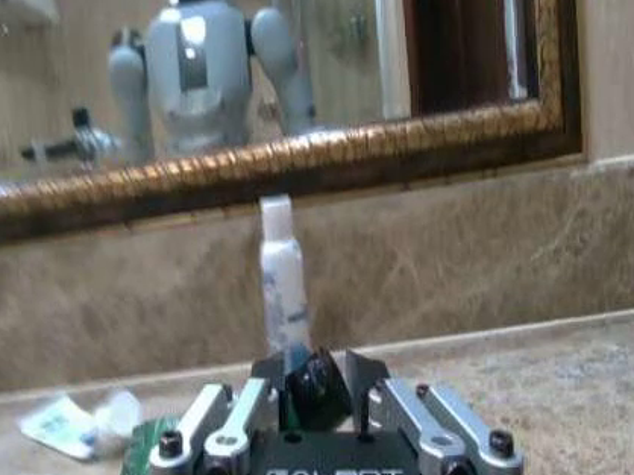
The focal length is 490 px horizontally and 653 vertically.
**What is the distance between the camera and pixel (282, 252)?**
43.7 centimetres

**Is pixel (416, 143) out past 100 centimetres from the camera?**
no

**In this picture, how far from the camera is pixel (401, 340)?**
53.3 centimetres

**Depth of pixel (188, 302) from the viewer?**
53.3 centimetres

